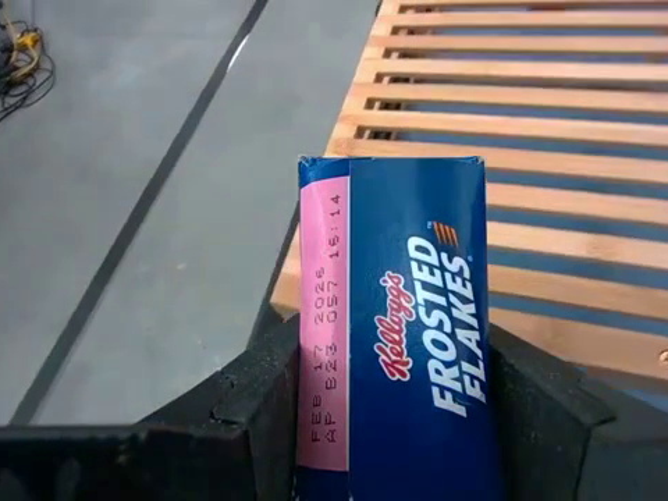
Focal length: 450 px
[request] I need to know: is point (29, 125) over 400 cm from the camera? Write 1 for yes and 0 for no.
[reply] 0
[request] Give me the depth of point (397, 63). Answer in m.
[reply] 0.331 m
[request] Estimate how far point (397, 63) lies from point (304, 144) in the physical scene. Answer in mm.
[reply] 1368 mm
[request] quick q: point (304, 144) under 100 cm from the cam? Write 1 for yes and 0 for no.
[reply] 0
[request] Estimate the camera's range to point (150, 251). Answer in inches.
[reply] 62.0 in
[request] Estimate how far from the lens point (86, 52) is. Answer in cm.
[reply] 231.2 cm
